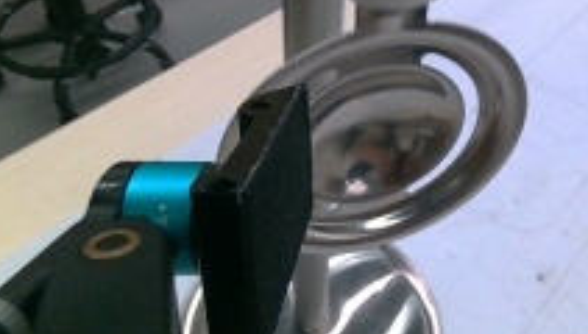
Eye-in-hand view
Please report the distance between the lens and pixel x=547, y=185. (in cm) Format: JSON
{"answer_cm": 41.2}
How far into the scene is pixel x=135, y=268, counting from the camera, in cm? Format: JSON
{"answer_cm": 6.7}
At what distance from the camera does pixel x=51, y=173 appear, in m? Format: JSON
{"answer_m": 0.455}
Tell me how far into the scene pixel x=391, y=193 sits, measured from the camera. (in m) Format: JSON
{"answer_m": 0.163}
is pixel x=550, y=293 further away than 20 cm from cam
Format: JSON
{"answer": true}
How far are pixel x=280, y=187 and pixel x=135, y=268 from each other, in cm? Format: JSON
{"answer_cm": 2.7}
